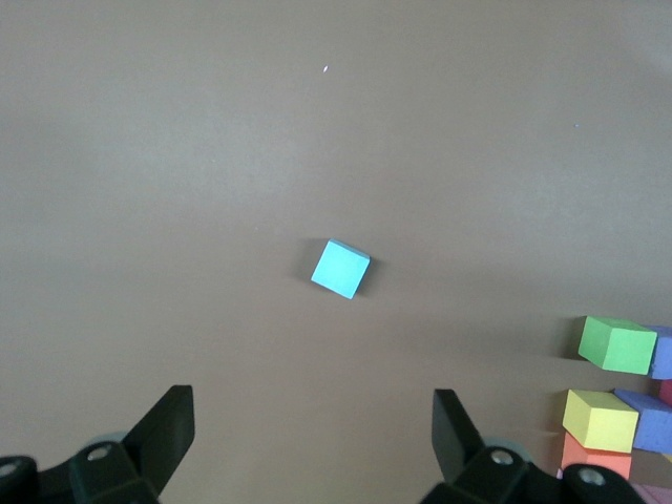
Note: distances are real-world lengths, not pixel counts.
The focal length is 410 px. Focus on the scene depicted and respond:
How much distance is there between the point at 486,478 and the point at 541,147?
574mm

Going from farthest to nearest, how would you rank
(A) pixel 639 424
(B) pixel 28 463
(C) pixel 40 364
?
1. (C) pixel 40 364
2. (A) pixel 639 424
3. (B) pixel 28 463

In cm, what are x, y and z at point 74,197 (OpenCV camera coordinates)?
(-39.9, -8.8, 60.7)

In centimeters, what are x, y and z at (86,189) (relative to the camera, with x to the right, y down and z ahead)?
(-37.8, -10.0, 60.4)

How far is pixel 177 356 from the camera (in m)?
0.63

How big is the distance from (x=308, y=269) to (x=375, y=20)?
362 millimetres

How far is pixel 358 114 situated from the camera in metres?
0.58

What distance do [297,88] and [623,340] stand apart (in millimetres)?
560

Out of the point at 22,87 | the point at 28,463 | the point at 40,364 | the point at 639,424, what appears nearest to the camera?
the point at 28,463

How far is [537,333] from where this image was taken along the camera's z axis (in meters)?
0.60

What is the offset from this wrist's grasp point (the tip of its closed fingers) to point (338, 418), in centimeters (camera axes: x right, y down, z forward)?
(0.9, 18.9, 46.6)

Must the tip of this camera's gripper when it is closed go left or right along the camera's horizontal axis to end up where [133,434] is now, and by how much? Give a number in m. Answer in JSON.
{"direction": "left", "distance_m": 0.048}

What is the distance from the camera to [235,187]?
595 millimetres

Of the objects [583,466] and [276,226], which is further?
[276,226]

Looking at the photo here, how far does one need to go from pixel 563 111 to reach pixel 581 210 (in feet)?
0.46

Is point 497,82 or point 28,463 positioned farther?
point 497,82

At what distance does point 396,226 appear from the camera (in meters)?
0.59

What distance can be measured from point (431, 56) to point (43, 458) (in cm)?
86.7

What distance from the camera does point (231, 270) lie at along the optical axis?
2.001 feet

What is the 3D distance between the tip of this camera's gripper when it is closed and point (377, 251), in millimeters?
443

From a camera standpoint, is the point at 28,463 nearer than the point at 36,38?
Yes

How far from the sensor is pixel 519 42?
55.5cm

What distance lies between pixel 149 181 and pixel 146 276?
0.14 metres

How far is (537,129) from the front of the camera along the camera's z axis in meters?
0.57

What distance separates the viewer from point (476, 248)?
59.1cm

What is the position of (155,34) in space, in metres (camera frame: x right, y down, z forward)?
(-0.261, -0.316, 0.574)

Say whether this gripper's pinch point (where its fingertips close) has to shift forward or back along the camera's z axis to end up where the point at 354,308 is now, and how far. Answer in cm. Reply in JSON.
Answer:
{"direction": "forward", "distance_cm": 44.4}
